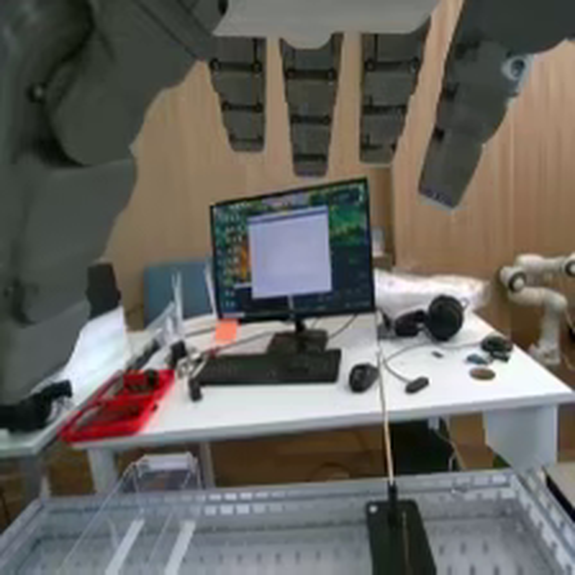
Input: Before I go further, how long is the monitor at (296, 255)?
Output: 54.7 centimetres.
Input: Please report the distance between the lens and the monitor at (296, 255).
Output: 117.7 centimetres.
